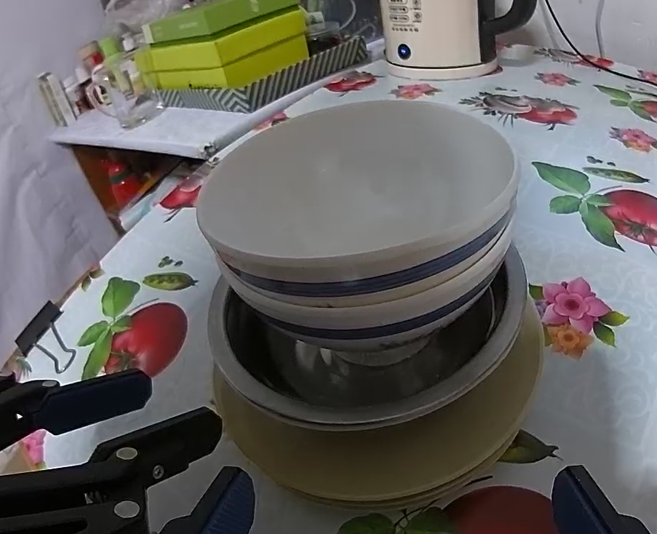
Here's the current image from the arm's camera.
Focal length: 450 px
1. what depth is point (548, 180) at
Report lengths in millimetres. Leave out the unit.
307
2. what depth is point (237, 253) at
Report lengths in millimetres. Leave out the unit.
123
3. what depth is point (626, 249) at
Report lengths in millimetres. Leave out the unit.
239
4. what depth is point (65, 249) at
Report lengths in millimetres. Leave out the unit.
1050
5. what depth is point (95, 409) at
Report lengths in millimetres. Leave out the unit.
166
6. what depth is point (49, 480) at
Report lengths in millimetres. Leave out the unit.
97
